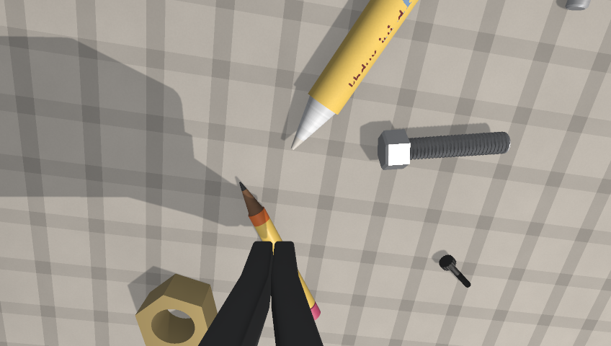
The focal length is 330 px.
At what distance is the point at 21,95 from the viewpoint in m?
0.167

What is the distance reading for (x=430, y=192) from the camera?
190mm

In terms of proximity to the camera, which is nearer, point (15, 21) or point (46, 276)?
point (15, 21)

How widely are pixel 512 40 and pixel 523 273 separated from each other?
0.472 ft

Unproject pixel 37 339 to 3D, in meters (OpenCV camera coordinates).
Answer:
(-0.176, 0.109, 0.214)

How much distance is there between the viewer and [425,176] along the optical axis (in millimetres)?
187

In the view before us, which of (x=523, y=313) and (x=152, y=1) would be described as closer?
(x=152, y=1)

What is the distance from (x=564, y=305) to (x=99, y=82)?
0.315 m

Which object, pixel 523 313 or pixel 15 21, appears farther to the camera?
pixel 523 313

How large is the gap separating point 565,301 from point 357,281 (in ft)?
0.468

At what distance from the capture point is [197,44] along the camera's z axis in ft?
0.531

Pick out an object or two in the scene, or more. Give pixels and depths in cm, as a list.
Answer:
- nut (170, 324): 20.4 cm
- marker (351, 63): 14.9 cm
- pen (271, 235): 18.5 cm
- bolt (404, 148): 16.2 cm

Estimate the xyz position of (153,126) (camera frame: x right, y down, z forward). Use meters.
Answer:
(-0.081, -0.025, 0.174)

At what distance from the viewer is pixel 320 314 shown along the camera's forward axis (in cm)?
21.5

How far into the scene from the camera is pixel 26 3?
6.07 inches

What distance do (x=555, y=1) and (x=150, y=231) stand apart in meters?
0.248

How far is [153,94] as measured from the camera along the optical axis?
0.169 metres

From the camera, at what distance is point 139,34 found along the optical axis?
0.524ft
